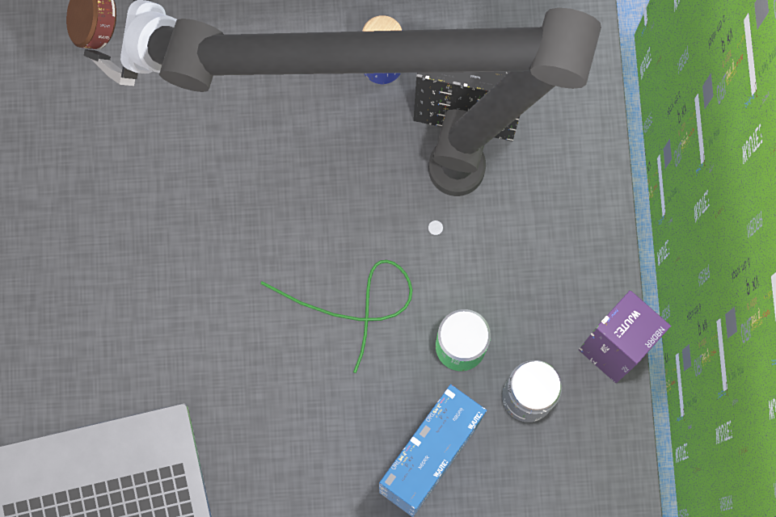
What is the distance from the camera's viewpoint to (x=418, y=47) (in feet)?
6.129

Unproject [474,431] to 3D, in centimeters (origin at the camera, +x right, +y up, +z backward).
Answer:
(12.6, -25.2, -236.3)

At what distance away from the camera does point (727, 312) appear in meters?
2.639

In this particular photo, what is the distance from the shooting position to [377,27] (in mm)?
2341

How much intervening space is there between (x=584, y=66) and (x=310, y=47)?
33.3 cm

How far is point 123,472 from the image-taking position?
7.670ft

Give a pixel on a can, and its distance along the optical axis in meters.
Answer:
[462, 339], 2.280 meters

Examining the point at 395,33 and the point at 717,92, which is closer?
the point at 395,33

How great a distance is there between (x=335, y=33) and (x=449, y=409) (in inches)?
21.41

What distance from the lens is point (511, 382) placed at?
2244mm

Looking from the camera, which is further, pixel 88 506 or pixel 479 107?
pixel 88 506

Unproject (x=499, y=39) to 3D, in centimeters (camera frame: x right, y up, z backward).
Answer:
(12.6, 24.6, -183.2)

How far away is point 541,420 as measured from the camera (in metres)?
2.367

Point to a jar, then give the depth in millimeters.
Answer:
(532,391), 2239 millimeters

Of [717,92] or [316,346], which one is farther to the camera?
[717,92]

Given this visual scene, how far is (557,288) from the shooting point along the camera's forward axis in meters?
2.407

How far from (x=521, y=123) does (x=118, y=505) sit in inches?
32.27

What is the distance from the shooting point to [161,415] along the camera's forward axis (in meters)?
2.355

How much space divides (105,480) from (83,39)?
24.81 inches
